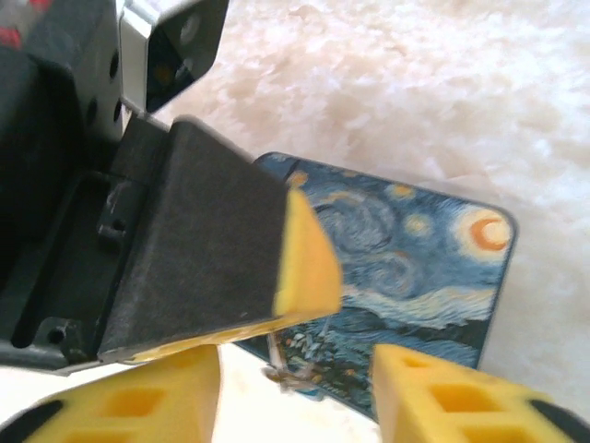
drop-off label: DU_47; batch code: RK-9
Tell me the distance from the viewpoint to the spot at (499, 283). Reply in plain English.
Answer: I'd estimate 18.2 centimeters.
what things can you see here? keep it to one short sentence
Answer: a black and yellow gripper over a flat item with a painted swirly design, on a pale mottled surface.
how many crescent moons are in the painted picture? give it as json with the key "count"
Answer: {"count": 1}
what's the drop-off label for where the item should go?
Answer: it's DU_47
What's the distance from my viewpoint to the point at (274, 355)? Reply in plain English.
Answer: It's roughly 19.5 centimeters from the lens.
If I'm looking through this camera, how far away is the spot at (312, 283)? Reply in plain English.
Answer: I'd say 9.6 centimeters.
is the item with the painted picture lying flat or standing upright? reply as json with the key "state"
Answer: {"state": "lying flat"}
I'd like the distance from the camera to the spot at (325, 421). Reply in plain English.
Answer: Depth: 24.0 centimeters.
